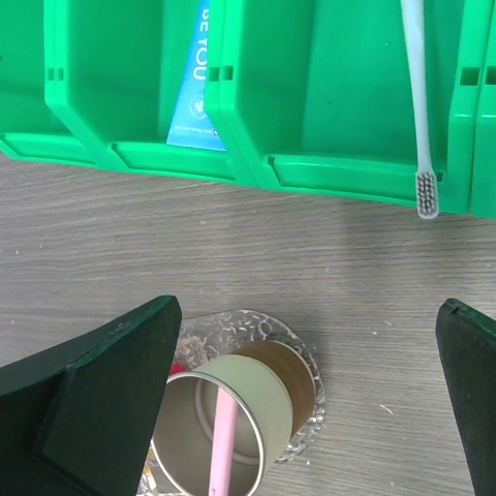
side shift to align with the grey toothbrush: Right 2.2in
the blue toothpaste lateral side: Left
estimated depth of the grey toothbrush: 8.3in
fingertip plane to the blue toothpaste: 5.9in
